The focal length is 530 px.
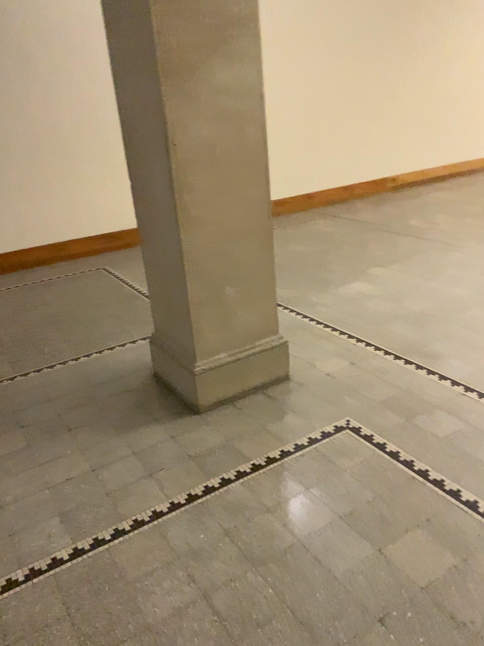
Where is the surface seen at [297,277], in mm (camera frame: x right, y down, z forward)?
(505, -342, 4770)

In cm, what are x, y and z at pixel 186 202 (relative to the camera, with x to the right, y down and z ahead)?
(-26, -54, 251)

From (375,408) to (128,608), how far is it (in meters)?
1.53

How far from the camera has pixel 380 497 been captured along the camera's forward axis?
214 cm

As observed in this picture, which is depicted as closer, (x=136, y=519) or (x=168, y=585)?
(x=168, y=585)

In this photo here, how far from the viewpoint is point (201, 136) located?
2.45 m

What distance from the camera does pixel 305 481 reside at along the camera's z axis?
2270mm

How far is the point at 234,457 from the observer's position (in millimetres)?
2479

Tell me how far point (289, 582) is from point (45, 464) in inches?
52.0

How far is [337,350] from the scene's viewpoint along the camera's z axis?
3.37 m

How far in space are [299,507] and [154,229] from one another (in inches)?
58.6

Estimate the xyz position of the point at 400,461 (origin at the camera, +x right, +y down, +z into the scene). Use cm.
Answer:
(70, 64, 233)

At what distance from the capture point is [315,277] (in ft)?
15.5

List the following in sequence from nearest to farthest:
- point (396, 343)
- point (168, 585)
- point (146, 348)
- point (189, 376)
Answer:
point (168, 585) → point (189, 376) → point (396, 343) → point (146, 348)

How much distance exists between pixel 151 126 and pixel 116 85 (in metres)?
0.31

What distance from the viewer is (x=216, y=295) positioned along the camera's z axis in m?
2.74

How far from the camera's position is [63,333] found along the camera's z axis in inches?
159

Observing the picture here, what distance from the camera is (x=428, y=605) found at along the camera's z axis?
1.68 m

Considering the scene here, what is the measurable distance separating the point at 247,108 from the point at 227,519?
182 centimetres

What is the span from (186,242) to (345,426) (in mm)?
1183

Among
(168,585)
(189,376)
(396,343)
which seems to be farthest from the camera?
(396,343)

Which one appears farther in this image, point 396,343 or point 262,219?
point 396,343

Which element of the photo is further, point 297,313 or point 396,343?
point 297,313
